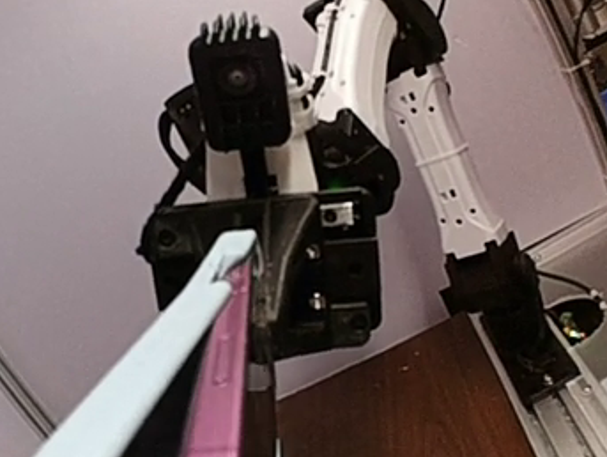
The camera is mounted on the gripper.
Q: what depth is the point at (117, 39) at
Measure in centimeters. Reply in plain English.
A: The point at (117, 39) is at a depth of 76.3 cm.
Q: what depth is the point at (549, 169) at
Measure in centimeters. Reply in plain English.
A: The point at (549, 169) is at a depth of 80.1 cm.
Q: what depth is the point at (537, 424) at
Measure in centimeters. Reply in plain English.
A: The point at (537, 424) is at a depth of 54.3 cm.
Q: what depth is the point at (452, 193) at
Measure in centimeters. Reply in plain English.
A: The point at (452, 193) is at a depth of 58.8 cm.
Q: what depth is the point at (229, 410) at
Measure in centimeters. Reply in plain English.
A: The point at (229, 410) is at a depth of 7.7 cm.
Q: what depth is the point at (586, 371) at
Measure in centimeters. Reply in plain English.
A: The point at (586, 371) is at a depth of 56.4 cm.
